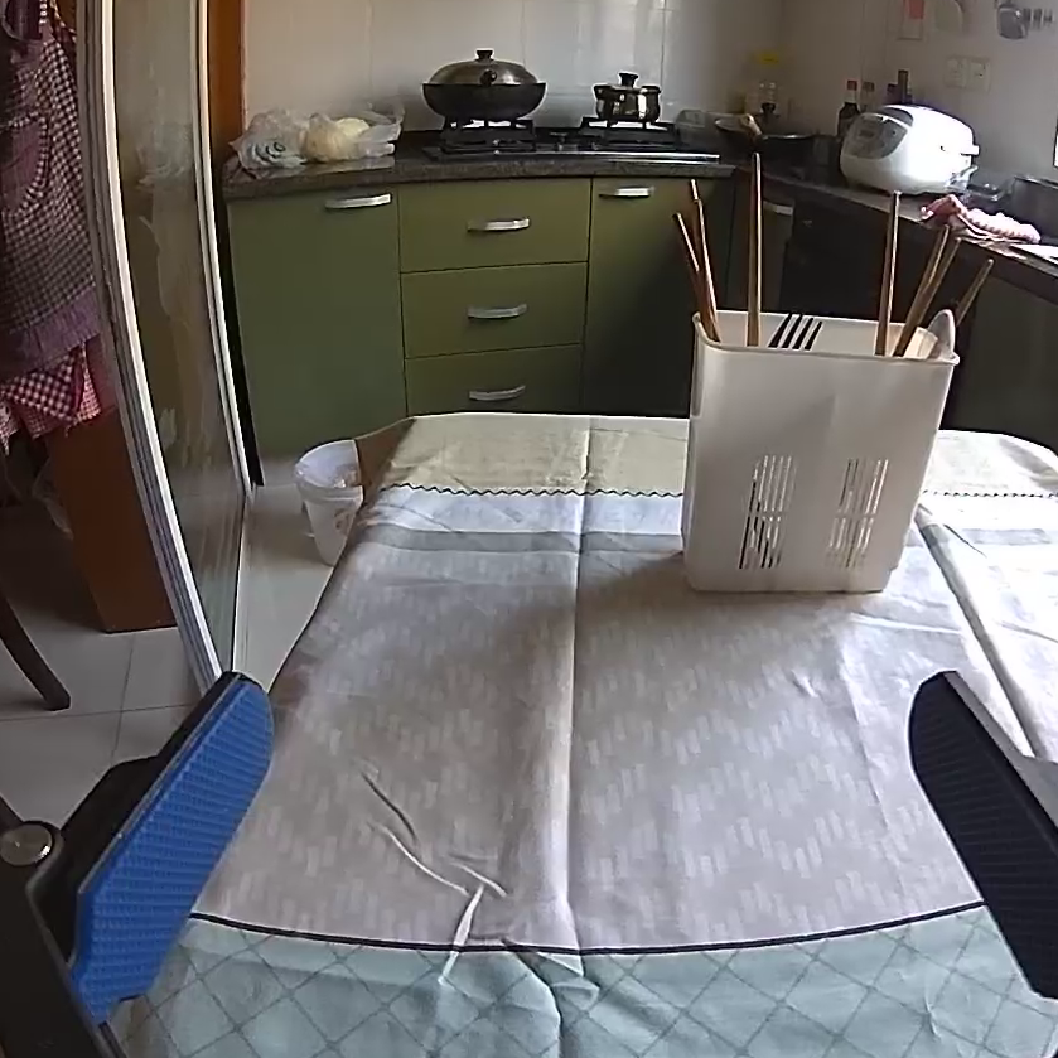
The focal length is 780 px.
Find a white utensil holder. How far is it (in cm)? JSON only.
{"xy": [808, 452], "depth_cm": 41.3}
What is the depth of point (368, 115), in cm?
185.9
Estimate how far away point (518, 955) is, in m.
0.254
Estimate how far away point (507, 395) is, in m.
2.029
